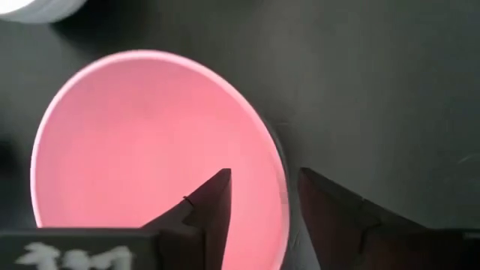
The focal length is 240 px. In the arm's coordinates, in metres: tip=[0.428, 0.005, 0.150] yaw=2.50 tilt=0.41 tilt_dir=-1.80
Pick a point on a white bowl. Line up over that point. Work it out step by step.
White bowl: at (31, 11)
Spot straight below the gripper: (275, 154)
Error right in the picture ≈ -0.225 m
Error up in the picture ≈ 0.136 m
Picture right, in the arm's axes = (cos(yaw), sin(yaw)) = (cos(2.50), sin(2.50)) = (-0.801, 0.598)
Picture up, in the arm's axes = (-sin(yaw), cos(yaw)) = (-0.598, -0.801)
Move = error right × picture right + error up × picture up = -0.225 × (-0.801, 0.598) + 0.136 × (-0.598, -0.801) = (0.099, -0.243) m
New position = tip + move = (0.428, 0.005) + (0.099, -0.243) = (0.527, -0.238) m
Distance to move = √(0.099² + (-0.243)²) = 0.262 m
Lined up already (within 0.02 m)? 0.262 ≥ 0.02, so no
